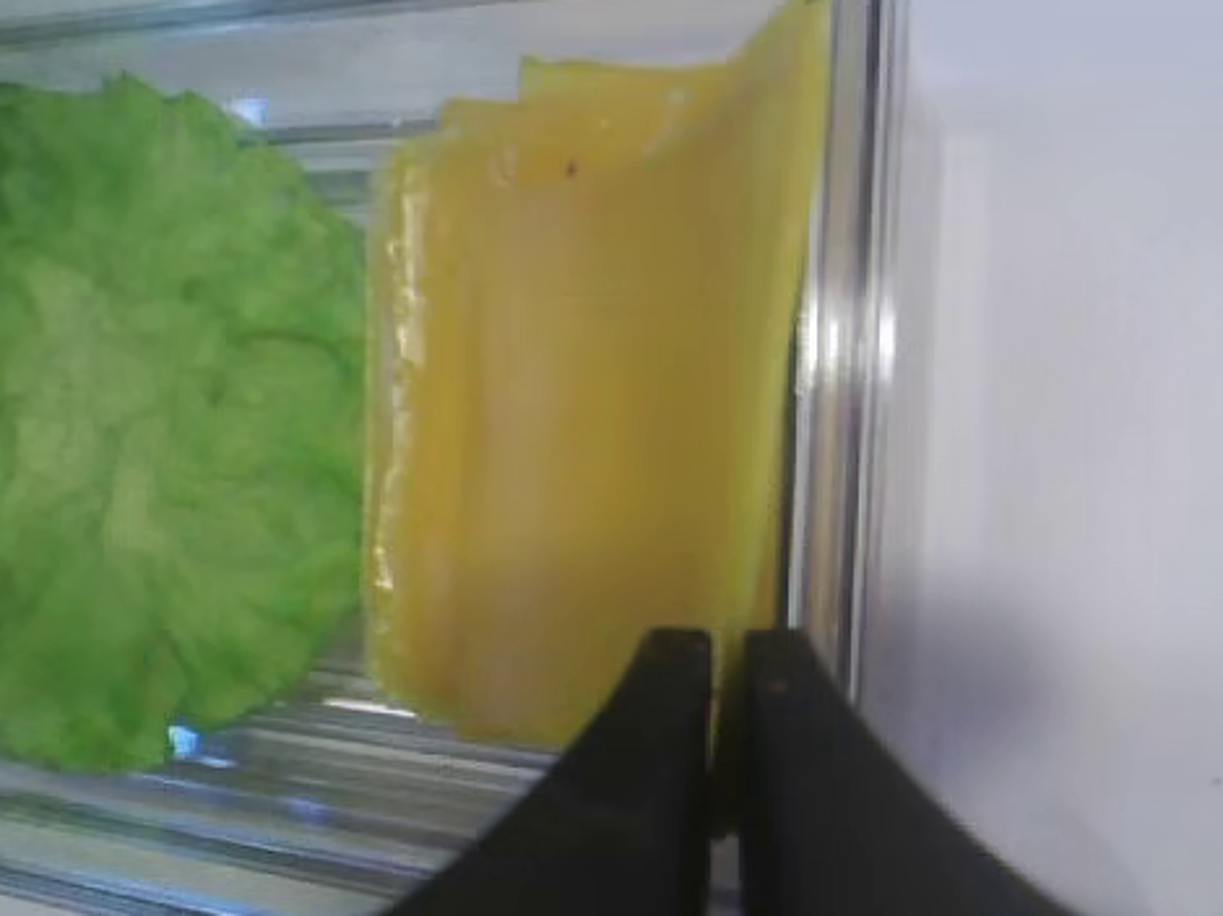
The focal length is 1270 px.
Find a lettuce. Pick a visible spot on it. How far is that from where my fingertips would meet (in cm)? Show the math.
Where the fingertips would meet: at (728, 725), depth ~ 12.2 cm
Lettuce: at (128, 284), depth ~ 22.2 cm
Forward = object depth - fingertip depth = 22.2 - 12.2 = 10.0 cm
Right of the fingertips ~ -10.4 cm
Down from the fingertips ~ -5.6 cm
Straight-line distance = sqrt(forward**2 + right**2 + down**2) = sqrt(10.0**2 + (-10.4)**2 + (-5.6)**2) = 15.5 cm
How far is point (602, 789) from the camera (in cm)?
8.6
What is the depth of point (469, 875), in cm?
7.5
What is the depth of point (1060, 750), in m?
0.19
